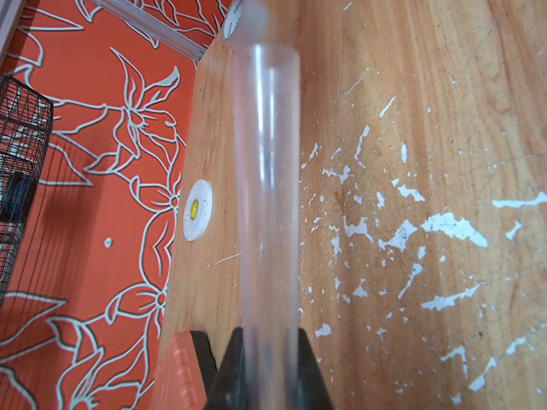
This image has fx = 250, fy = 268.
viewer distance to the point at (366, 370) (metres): 0.19
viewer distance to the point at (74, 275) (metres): 0.53
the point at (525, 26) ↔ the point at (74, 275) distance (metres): 0.73
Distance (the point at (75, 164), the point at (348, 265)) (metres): 0.63
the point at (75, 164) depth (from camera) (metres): 0.56
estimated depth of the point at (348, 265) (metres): 0.22
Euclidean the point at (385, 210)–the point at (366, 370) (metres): 0.12
